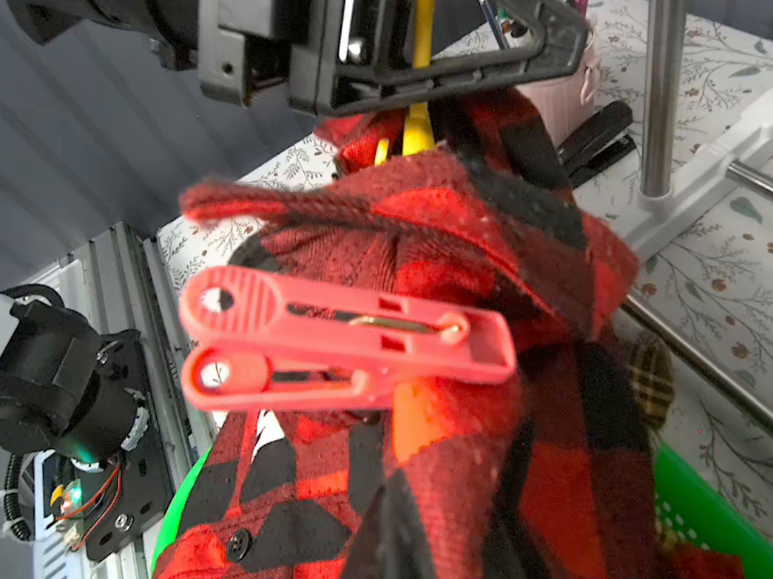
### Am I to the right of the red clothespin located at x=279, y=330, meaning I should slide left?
Yes

